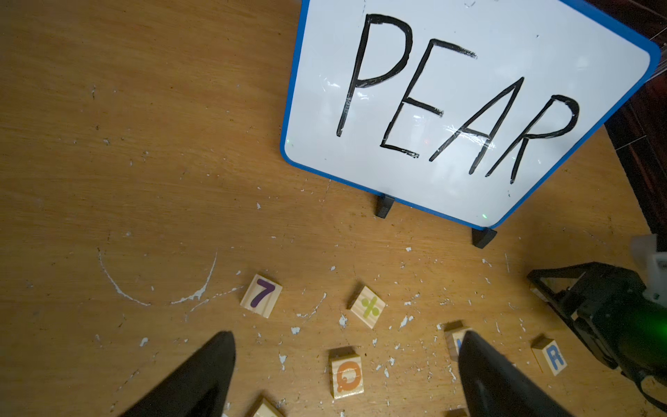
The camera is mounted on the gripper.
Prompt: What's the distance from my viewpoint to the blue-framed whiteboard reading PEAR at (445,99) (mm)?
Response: 224 mm

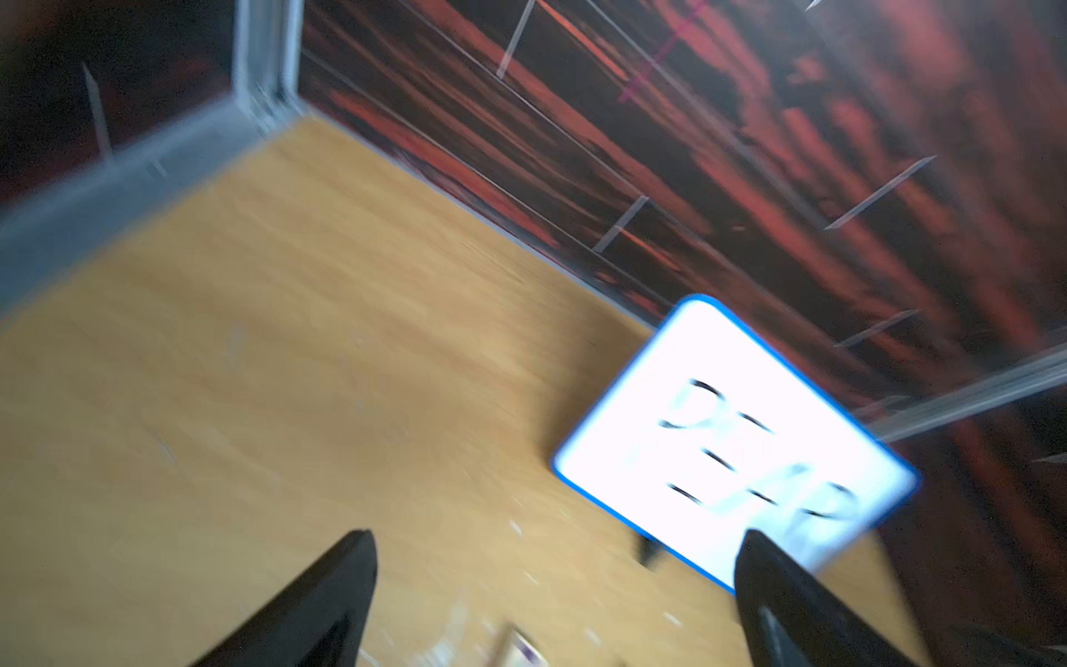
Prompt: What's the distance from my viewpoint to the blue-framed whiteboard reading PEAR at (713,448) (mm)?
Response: 345 mm

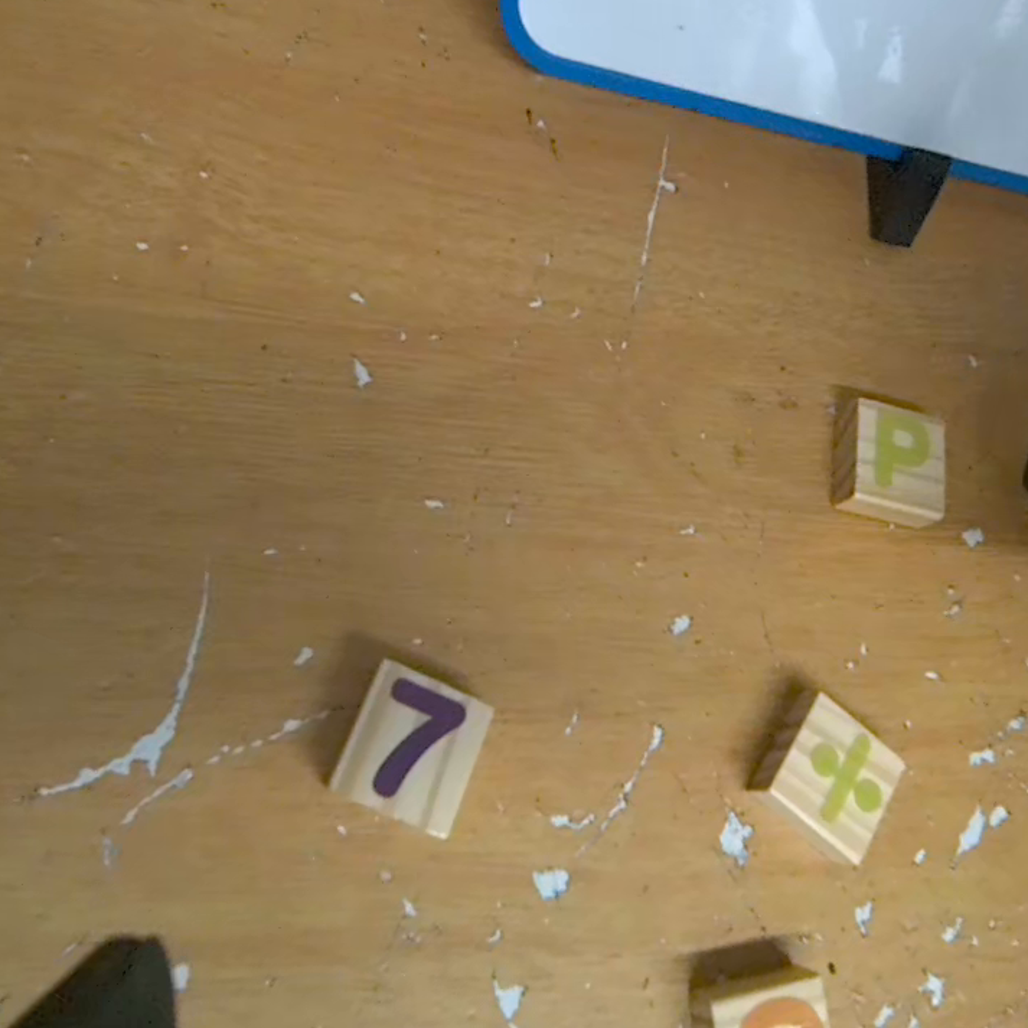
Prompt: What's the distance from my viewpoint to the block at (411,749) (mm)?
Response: 224 mm

